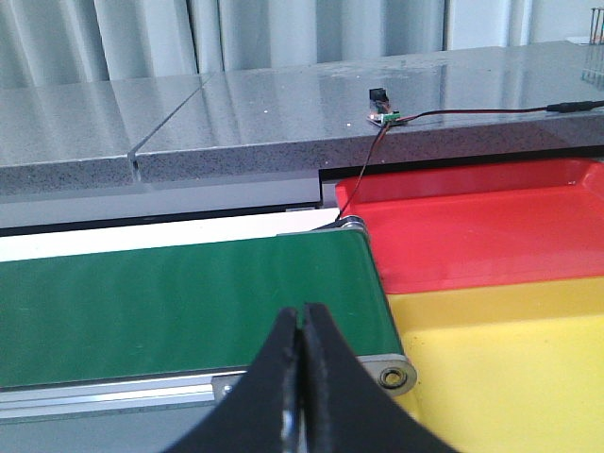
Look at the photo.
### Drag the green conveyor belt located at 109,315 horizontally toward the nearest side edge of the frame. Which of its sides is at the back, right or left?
right

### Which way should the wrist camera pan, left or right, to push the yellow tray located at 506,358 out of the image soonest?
left

